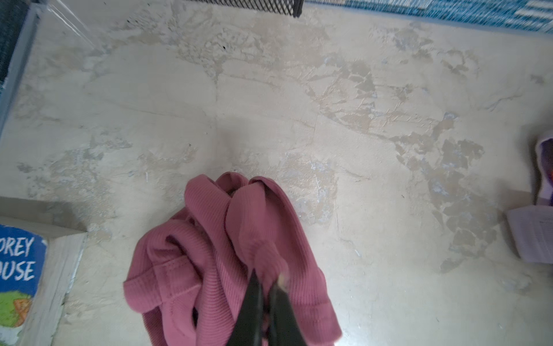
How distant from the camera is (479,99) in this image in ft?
0.927

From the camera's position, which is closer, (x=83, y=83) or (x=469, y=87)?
(x=83, y=83)

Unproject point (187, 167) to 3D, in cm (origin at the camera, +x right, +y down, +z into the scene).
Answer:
(-10.0, 0.0, 24.7)

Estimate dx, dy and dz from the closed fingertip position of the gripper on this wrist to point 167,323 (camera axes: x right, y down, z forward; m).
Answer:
(-0.068, 0.051, 0.041)

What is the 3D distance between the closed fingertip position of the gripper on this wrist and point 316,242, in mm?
163

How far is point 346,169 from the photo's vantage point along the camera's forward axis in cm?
25.6

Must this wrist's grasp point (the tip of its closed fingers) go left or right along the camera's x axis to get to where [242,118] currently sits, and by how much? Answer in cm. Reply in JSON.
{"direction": "left", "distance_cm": 3.2}

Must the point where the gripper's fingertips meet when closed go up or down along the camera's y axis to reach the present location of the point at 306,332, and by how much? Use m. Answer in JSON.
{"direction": "down", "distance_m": 0.035}

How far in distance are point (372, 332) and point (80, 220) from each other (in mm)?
367

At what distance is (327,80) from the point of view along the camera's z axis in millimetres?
276

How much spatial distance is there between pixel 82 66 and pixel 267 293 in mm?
358

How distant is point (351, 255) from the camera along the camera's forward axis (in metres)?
0.239

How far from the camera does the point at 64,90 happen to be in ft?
0.843

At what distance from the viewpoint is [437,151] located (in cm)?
26.6

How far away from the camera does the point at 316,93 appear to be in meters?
0.272

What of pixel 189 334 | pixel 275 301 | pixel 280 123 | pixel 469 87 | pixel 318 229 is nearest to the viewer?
pixel 275 301

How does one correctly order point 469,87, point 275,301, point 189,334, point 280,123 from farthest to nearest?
point 469,87 → point 280,123 → point 189,334 → point 275,301

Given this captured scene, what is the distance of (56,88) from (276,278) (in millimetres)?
362

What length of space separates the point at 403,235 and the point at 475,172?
135 millimetres

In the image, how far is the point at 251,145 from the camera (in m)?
0.256

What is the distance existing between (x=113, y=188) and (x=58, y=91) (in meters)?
0.148

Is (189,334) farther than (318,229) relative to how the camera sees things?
No

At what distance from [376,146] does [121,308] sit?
1.184 feet

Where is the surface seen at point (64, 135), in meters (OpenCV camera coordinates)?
(-0.257, -0.038, 0.247)

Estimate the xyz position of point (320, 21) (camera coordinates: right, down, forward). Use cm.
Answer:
(8.2, -20.5, 29.2)

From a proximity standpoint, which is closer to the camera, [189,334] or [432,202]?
[189,334]

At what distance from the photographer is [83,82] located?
10.24 inches
